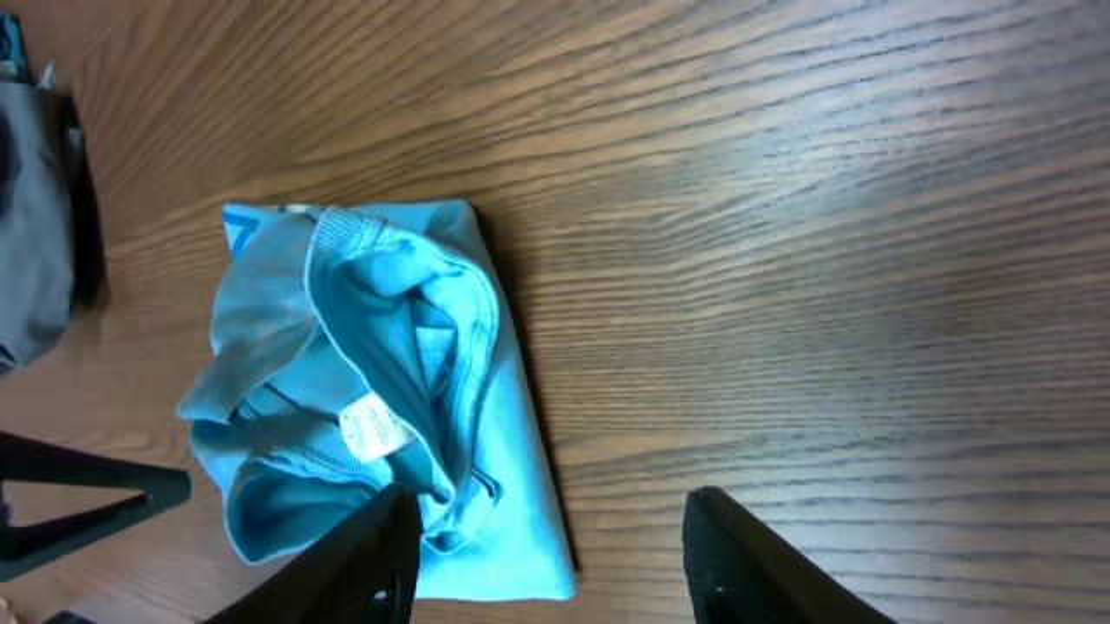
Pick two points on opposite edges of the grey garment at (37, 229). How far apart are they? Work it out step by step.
Actual size ~ 20.7 cm
Edges: (37, 89), (37, 356)
Size in the image = 356 - 89 = 267 px
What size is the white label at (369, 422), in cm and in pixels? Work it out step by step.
Actual size ~ 2.6 cm
Edges: (356, 400), (387, 452)
Size in the image = sqrt((387 - 356)**2 + (452 - 400)**2) = 61 px
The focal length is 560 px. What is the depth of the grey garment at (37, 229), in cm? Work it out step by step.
Depth = focal length * actual size / size in the image = 560 * 20.7 / 267 = 43.4 cm
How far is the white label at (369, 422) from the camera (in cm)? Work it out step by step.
Depth = focal length * actual size / size in the image = 560 * 2.6 / 61 = 23.9 cm
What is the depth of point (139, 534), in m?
0.569
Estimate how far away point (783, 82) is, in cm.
18.2
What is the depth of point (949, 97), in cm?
16.2
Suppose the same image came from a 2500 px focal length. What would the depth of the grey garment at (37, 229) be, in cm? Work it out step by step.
Depth = focal length * actual size / size in the image = 2500 * 20.7 / 267 = 193.8 cm
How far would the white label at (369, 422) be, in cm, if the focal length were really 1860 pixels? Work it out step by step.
Depth = focal length * actual size / size in the image = 1860 * 2.6 / 61 = 79.3 cm
